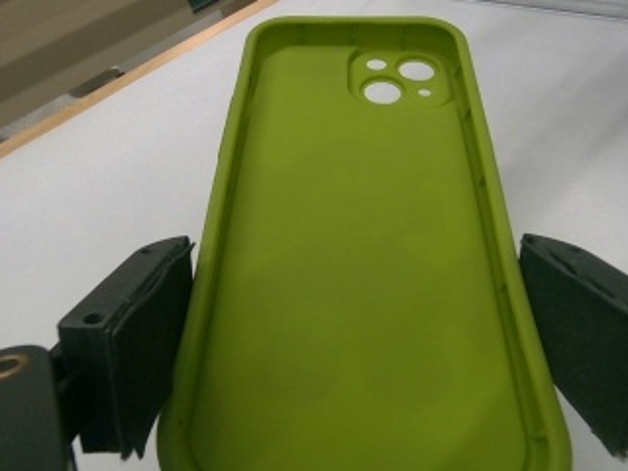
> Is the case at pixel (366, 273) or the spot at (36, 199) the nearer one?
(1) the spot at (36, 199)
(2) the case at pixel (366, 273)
2
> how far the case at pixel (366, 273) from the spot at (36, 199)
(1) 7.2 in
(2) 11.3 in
2
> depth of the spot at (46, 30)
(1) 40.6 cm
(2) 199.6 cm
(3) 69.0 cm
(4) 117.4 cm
4
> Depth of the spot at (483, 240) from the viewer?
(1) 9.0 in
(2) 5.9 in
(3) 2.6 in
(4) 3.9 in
4
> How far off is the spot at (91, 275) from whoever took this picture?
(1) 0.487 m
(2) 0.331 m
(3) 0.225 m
3
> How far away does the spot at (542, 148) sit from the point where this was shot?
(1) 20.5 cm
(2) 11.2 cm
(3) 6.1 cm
1
